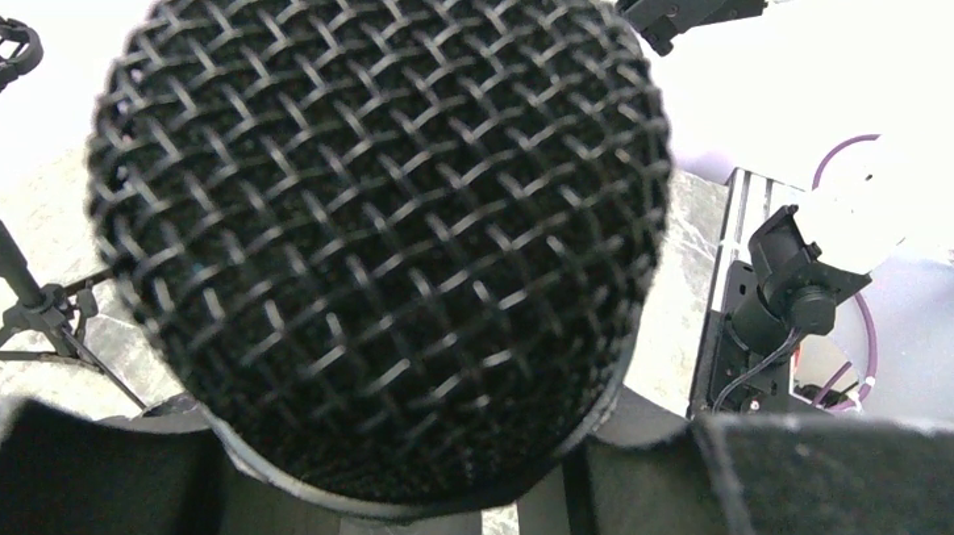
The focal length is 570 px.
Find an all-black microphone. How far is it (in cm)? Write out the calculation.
Pixel: (382, 161)
Opposite edges: (92, 220), (663, 220)
Span in pixels = 663 - 92 = 571 px
Real span ~ 6.0 cm
Distance = focal length * real span / span in pixels = 570 * 6.0 / 571 = 6.0 cm
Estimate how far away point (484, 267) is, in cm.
5.5
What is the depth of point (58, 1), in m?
0.562
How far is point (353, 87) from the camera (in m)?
0.060
